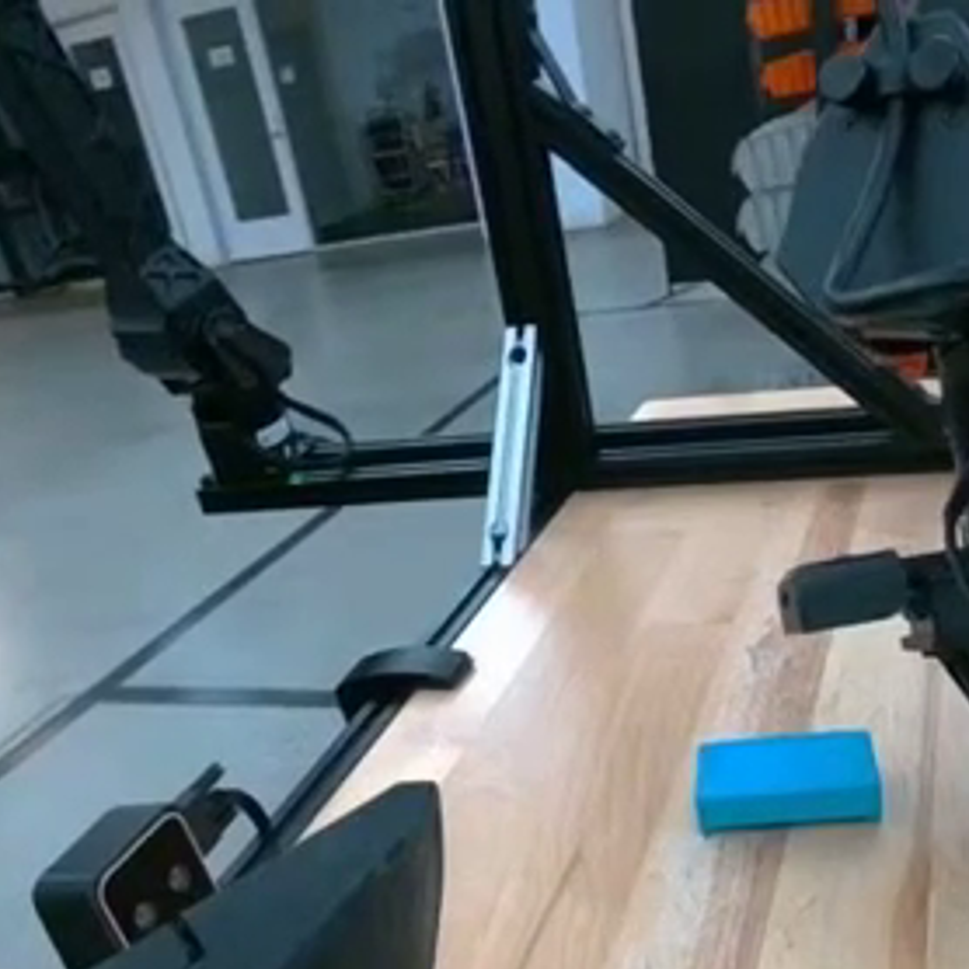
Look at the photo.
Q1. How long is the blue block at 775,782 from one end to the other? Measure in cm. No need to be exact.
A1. 6 cm

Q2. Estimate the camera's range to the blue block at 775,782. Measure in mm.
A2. 383 mm

